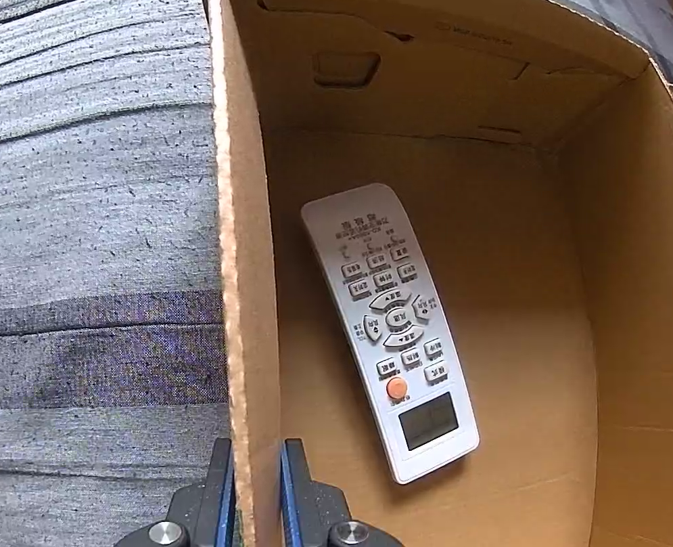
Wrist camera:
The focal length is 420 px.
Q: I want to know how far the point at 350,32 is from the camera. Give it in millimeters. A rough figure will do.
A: 151 millimeters
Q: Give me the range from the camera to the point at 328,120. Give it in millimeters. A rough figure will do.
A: 207 millimeters
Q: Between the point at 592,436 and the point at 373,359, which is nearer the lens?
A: The point at 373,359
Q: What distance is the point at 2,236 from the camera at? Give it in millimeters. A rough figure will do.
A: 171 millimeters
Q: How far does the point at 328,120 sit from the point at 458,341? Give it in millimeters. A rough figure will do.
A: 129 millimeters
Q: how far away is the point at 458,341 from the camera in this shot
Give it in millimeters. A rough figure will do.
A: 204 millimeters
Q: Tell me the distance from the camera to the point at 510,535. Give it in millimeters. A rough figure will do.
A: 189 millimeters
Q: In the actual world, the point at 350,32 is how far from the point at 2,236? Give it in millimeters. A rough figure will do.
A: 200 millimeters
